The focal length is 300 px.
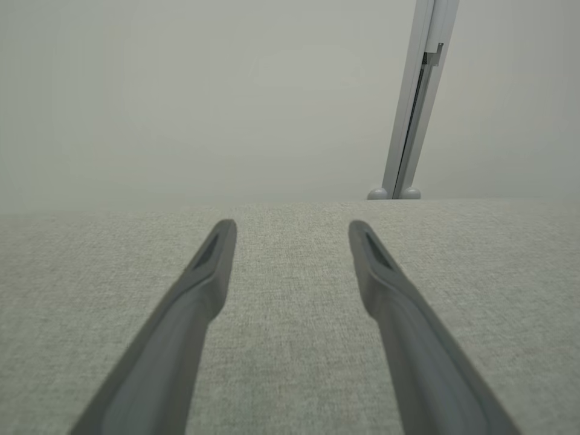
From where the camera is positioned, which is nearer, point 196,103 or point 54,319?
point 54,319

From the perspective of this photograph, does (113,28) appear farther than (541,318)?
Yes

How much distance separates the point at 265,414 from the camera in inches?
4.38

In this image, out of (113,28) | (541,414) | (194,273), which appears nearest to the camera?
(194,273)

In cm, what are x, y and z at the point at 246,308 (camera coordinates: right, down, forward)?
(-2.3, 4.8, 15.7)

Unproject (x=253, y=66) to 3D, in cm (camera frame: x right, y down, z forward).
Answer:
(-5.8, -23.9, 46.1)

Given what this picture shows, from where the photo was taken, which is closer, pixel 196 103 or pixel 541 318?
pixel 541 318

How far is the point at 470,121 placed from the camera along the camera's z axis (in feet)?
1.719

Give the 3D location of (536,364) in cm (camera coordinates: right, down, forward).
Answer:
(11.0, 6.6, 12.5)

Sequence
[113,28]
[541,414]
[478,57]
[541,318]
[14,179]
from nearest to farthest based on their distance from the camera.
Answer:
[541,414] < [541,318] < [113,28] < [478,57] < [14,179]

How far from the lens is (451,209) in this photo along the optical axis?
0.265 metres

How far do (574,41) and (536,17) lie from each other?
9.1 centimetres

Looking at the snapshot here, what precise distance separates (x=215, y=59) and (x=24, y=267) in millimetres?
388

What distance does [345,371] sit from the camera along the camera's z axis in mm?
125

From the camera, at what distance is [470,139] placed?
543mm

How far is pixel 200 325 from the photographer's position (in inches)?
2.93

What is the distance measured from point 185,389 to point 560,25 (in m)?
0.706

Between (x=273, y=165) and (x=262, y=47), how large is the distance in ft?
0.641

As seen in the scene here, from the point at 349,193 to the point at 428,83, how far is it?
0.789 ft

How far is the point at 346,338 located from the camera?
0.458 feet

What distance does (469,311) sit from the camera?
153 millimetres

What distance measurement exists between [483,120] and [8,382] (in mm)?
674

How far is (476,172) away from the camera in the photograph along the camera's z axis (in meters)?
0.580
